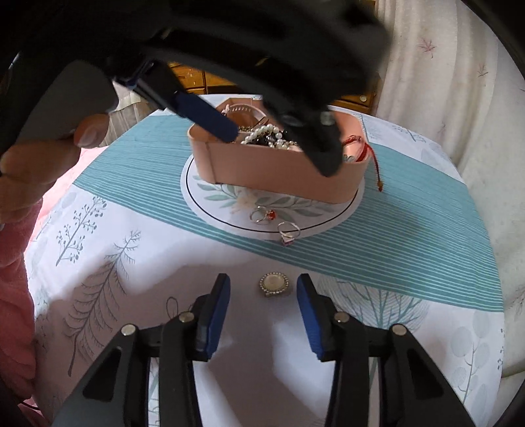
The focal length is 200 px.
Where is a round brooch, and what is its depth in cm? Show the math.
Pixel: (275, 283)
Endpoints: (260, 288), (288, 278)
Size in the image = sqrt((288 - 260)^2 + (288 - 278)^2) = 30 px
Physical size: about 2.0 cm
Depth = focal length * physical size / size in the image = 200 * 2.0 / 30 = 13.3 cm
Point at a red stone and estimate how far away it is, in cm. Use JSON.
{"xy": [272, 215], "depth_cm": 16.5}
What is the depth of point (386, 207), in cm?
17.6
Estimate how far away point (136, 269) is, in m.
0.138
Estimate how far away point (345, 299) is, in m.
0.124
